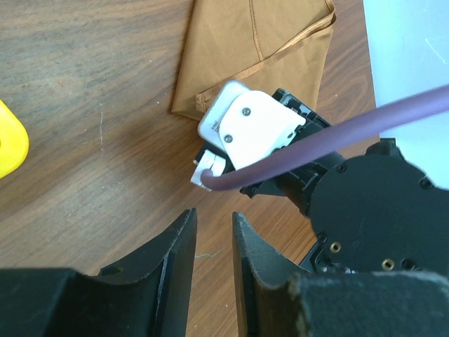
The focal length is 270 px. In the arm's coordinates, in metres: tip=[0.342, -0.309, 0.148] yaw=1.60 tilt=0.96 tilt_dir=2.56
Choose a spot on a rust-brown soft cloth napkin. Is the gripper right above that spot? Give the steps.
Rust-brown soft cloth napkin: pixel (269, 45)
Where the gripper would land: (126, 185)
Offset right in the image ≈ 0.186 m
Offset up in the image ≈ 0.165 m
Image right, in the arm's axes = (cos(yaw), sin(yaw)) = (cos(1.60), sin(1.60)) = (-0.029, 1.000)
Image up, in the arm's axes = (-sin(yaw), cos(yaw)) = (-1.000, -0.029)
Move = offset right × image right + offset up × image up = 0.186 × (-0.029, 1.000) + 0.165 × (-1.000, -0.029) = (-0.170, 0.181) m
Goal = tip + move = (0.342, -0.309) + (-0.170, 0.181) = (0.172, -0.128) m
Length of the move = √((-0.170)² + 0.181²) = 0.248 m
Lined up (within 0.02 m)? 0.248 ≥ 0.02, so no
